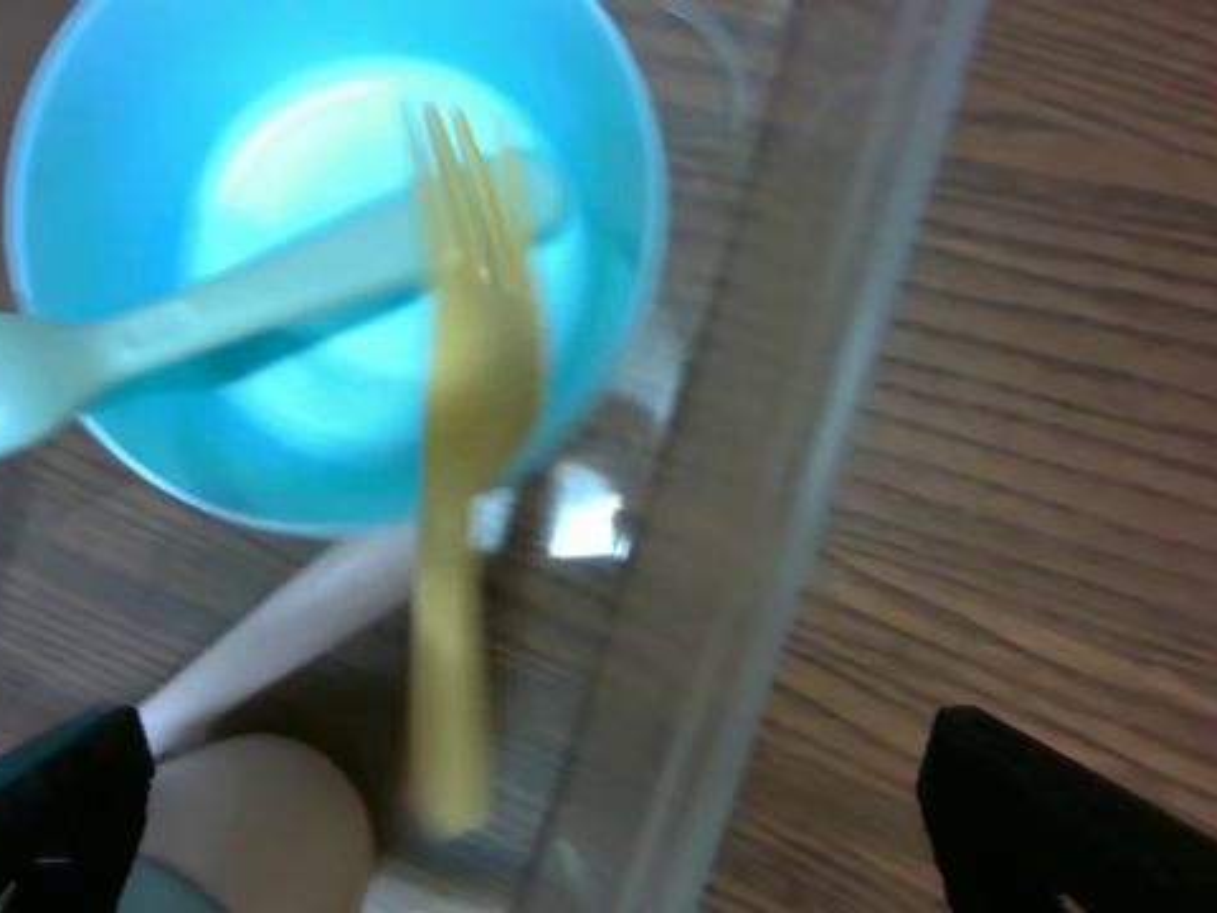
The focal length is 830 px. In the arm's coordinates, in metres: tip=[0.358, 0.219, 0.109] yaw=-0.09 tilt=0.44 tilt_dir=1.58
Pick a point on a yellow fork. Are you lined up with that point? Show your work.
Yellow fork: at (482, 407)
Going straight down, the gripper lands at: (544, 592)
Gap right in the image ≈ -0.011 m
Gap up in the image ≈ 0.043 m
Image right, in the arm's axes = (cos(yaw), sin(yaw)) = (cos(-0.09), sin(-0.09)) = (0.996, -0.090)
Image up, in the arm's axes = (-sin(yaw), cos(yaw)) = (0.090, 0.996)
Move = gap right * image right + gap up * image up = -0.011 * (0.996, -0.090) + 0.043 * (0.090, 0.996) = (-0.007, 0.044) m
Goal = tip + move = (0.358, 0.219) + (-0.007, 0.044) = (0.351, 0.263) m
Distance to move = sqrt((-0.007)^2 + 0.044^2) = 0.045 m
Lined up (within 0.02 m)? 0.045 >= 0.02, so no
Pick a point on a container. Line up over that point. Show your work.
Container: at (8, 599)
Going straight down, the gripper lands at: (544, 592)
Gap right in the image ≈ -0.146 m
Gap up in the image ≈ -0.006 m
Image right, in the arm's axes = (cos(yaw), sin(yaw)) = (cos(-0.09), sin(-0.09)) = (0.996, -0.090)
Image up, in the arm's axes = (-sin(yaw), cos(yaw)) = (0.090, 0.996)
Move = gap right * image right + gap up * image up = -0.146 * (0.996, -0.090) + (-0.006) * (0.090, 0.996) = (-0.146, 0.007) m
Goal = tip + move = (0.358, 0.219) + (-0.146, 0.007) = (0.212, 0.226) m
Distance to move = sqrt((-0.146)^2 + 0.007^2) = 0.146 m
Lined up before moving (within 0.02 m)? 0.146 >= 0.02, so no
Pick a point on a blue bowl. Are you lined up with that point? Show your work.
Blue bowl: at (211, 135)
Going straight down, the gripper lands at: (544, 592)
Gap right in the image ≈ -0.074 m
Gap up in the image ≈ 0.105 m
Image right, in the arm's axes = (cos(yaw), sin(yaw)) = (cos(-0.09), sin(-0.09)) = (0.996, -0.090)
Image up, in the arm's axes = (-sin(yaw), cos(yaw)) = (0.090, 0.996)
Move = gap right * image right + gap up * image up = -0.074 * (0.996, -0.090) + 0.105 * (0.090, 0.996) = (-0.064, 0.111) m
Goal = tip + move = (0.358, 0.219) + (-0.064, 0.111) = (0.294, 0.330) m
Distance to move = sqrt((-0.064)^2 + 0.111^2) = 0.128 m
Lined up (within 0.02 m)? 0.128 >= 0.02, so no
